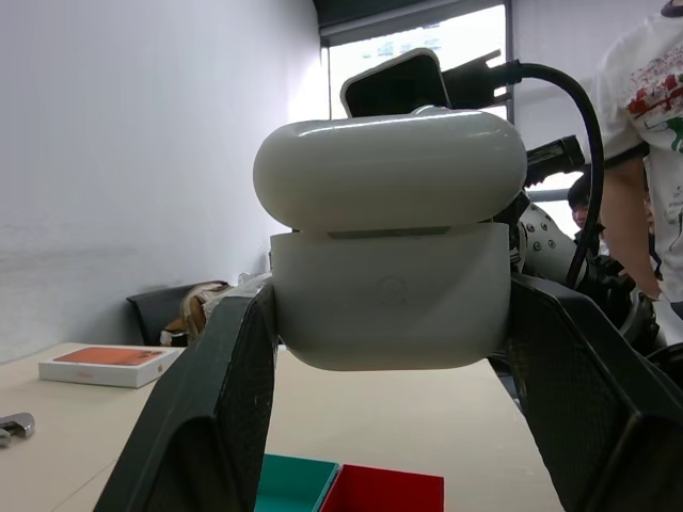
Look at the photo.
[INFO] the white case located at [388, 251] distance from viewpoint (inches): 3.4
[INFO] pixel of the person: [657, 138]
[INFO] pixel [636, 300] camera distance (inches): 12.6
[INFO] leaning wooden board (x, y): Not found
